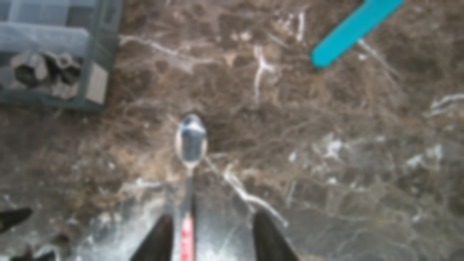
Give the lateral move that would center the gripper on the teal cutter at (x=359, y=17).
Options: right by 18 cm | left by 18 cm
right by 18 cm
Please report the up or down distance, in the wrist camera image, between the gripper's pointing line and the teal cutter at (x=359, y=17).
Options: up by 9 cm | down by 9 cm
up by 9 cm
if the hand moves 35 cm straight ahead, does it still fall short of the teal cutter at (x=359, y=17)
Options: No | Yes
No
